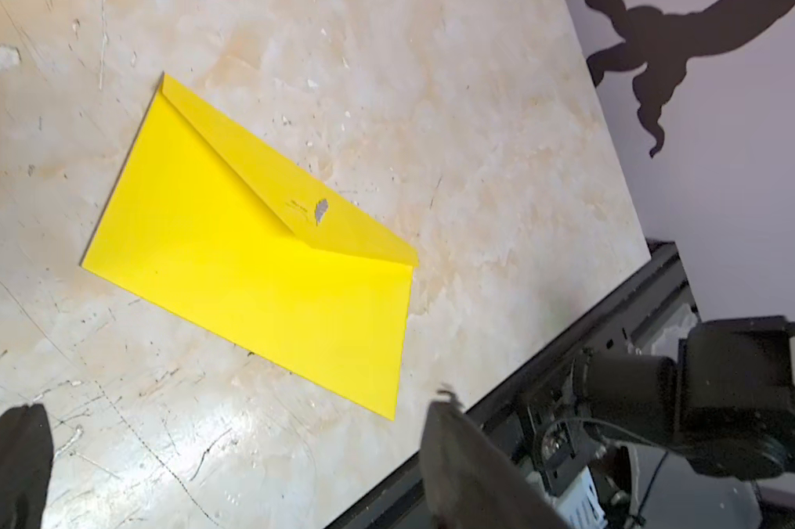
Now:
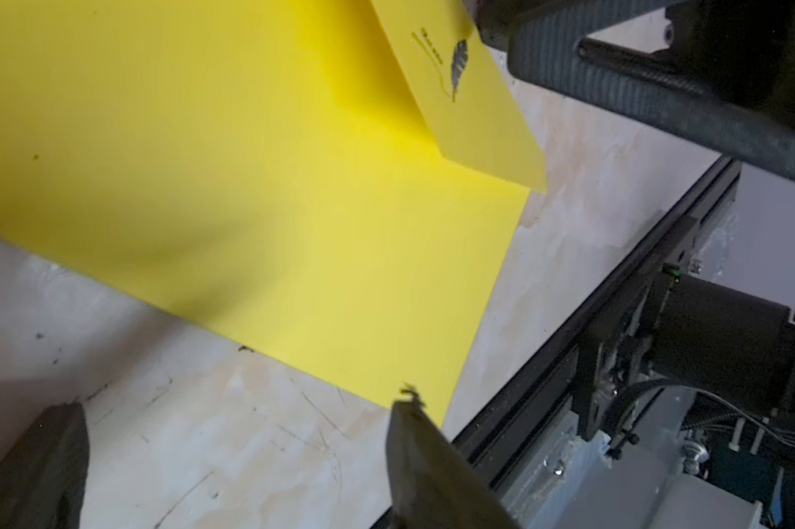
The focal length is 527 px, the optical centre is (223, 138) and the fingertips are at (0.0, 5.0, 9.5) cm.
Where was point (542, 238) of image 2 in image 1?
[437, 324]
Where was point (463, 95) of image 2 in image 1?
[324, 222]
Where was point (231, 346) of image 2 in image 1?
[242, 354]
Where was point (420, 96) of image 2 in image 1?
[294, 227]
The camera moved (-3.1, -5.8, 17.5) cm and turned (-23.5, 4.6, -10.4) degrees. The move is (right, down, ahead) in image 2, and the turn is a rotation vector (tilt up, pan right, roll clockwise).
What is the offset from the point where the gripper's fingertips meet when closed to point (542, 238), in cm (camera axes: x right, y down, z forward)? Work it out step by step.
Same point in image 1: (437, 324)
Lens distortion: small
Without the rotation = (437, 324) rotated by (23.5, -4.6, 10.4) degrees = (362, 128)
Parallax in x = 362 - 542 = -180 px
Pixels from centre = 362 - 223 = 139 px
Depth = (focal length * move right - pixels from centre * move ahead) / parallax = (527 * (-3.1) - 139 * 17.5) / (-180) = (-1633.7 - 2432.5) / (-180) = -4066.2 / (-180) = 22.6 cm
Right of the camera ≈ 13.7 cm
Down from the camera ≈ 4.0 cm
From the fingertips = (right, down, depth) - fingertips = (13.7, 4.0, 22.6) - (0.0, 5.0, 9.5) = (13.7, -1.0, 13.1) cm
Between the fingers? no
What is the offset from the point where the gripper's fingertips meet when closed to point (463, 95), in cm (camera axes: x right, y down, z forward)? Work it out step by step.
Same point in image 1: (324, 222)
Lens distortion: small
Without the rotation = (324, 222) rotated by (23.5, -4.6, 10.4) degrees = (285, 17)
Parallax in x = 285 - 463 = -178 px
Pixels from centre = 285 - 223 = 62 px
Depth = (focal length * move right - pixels from centre * move ahead) / parallax = (527 * (-3.1) - 62 * 17.5) / (-178) = (-1633.7 - 1085) / (-178) = -2718.7 / (-178) = 15.3 cm
Right of the camera = (x - centre x) * depth / focal length = (463 - 223) * 15.3 / 527 = 7.0 cm
Down from the camera = (y - centre y) * depth / focal length = (95 - 138) * 15.3 / 527 = -1.2 cm
From the fingertips = (right, down, depth) - fingertips = (7.0, -1.2, 15.3) - (0.0, 5.0, 9.5) = (7.0, -6.2, 5.8) cm
Between the fingers? no
